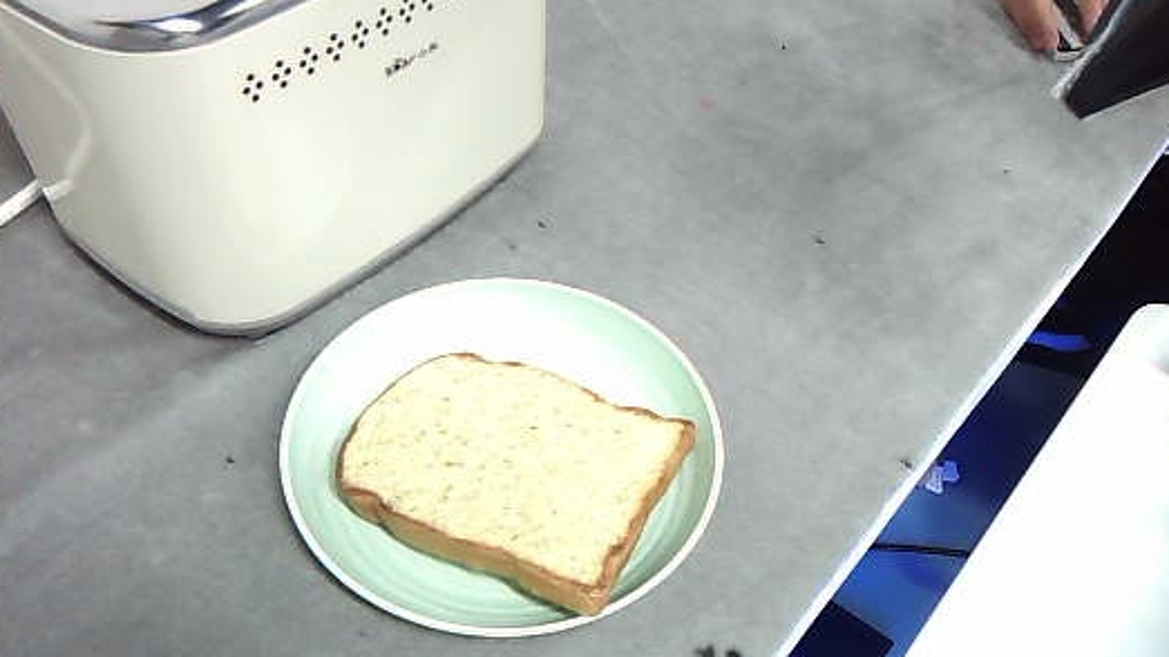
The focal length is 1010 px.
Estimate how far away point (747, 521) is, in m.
0.49
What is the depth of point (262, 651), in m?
0.42
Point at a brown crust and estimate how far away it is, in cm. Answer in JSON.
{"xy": [577, 595], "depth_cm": 42.6}
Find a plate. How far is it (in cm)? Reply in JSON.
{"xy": [577, 334], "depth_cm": 52.3}
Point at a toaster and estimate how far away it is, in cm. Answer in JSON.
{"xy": [244, 119], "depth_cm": 39.6}
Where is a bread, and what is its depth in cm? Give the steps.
Location: (499, 468)
Edges: (367, 409), (645, 522)
Size in pixels = √((645 − 367)² + (522 − 409)²) = 300 px
True size ≈ 13.9 cm
Distance = focal length × true size / size in pixels = 1010 × 13.9 / 300 = 46.8 cm
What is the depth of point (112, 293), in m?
0.51
